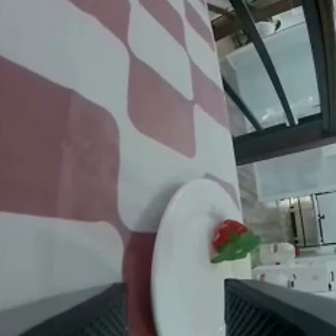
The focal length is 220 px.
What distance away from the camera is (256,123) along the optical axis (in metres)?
1.16

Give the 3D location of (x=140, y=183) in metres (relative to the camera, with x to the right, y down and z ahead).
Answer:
(-0.017, 0.010, 0.138)

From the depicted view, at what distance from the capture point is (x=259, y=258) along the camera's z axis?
2758 millimetres

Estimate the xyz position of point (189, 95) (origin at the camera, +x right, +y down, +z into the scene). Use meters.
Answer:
(0.023, -0.077, 0.225)

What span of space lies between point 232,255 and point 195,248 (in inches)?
1.55

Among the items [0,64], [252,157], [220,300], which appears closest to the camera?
[0,64]

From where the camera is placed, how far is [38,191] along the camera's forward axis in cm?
8.6

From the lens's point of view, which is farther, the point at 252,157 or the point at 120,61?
the point at 252,157

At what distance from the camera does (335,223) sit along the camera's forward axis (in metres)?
3.29

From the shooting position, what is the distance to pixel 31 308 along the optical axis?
70 millimetres

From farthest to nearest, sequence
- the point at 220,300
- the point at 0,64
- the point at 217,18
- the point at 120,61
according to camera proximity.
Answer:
1. the point at 217,18
2. the point at 220,300
3. the point at 120,61
4. the point at 0,64

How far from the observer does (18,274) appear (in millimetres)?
70

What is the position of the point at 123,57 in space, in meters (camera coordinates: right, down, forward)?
(-0.033, -0.082, 0.152)

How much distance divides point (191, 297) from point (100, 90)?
153mm

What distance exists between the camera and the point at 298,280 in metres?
2.15

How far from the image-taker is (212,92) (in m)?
0.28

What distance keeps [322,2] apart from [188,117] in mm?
634

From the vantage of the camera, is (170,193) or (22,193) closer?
(22,193)

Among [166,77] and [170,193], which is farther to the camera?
[166,77]

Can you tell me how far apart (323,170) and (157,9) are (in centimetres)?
355.1

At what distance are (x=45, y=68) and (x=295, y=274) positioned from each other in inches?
114.52

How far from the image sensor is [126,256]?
0.373ft

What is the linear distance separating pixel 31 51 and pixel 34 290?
0.366 feet
